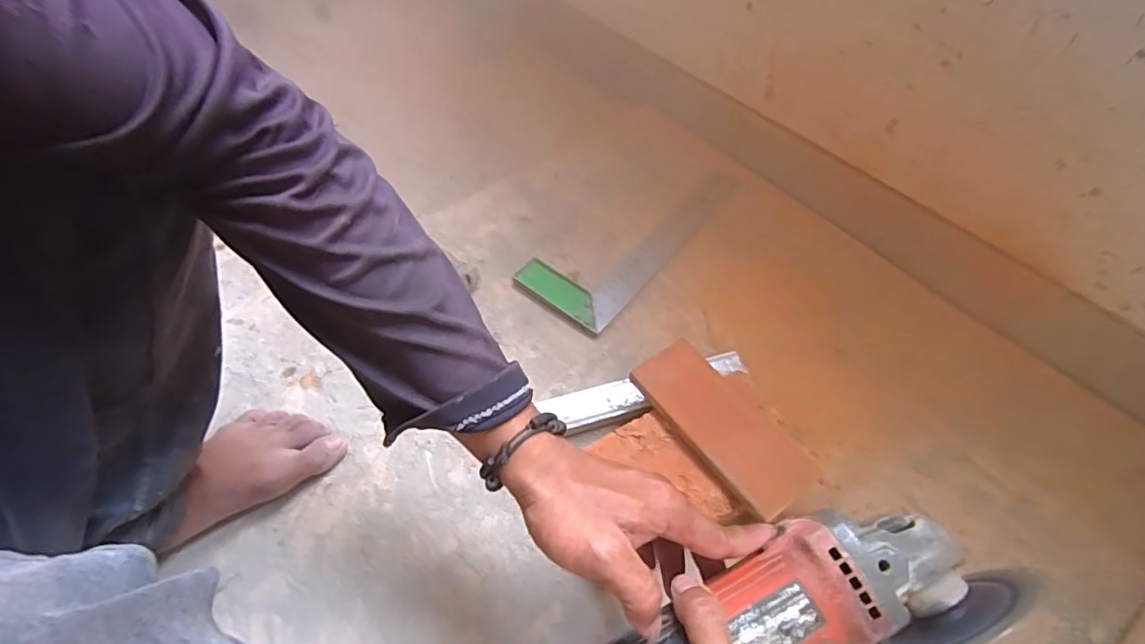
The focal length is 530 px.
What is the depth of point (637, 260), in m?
0.657
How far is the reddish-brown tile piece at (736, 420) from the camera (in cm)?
45.4
